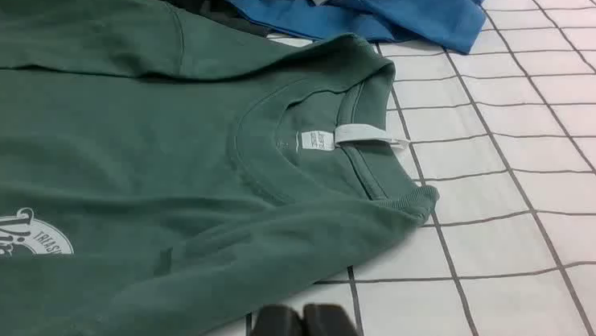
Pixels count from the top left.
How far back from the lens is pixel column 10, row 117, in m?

0.468 m

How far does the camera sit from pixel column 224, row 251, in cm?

33.6 cm

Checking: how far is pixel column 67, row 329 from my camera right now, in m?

0.292 m

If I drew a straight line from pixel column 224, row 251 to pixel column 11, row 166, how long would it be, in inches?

6.4 in

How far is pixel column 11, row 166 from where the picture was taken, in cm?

42.2 cm

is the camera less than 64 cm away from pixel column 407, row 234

yes

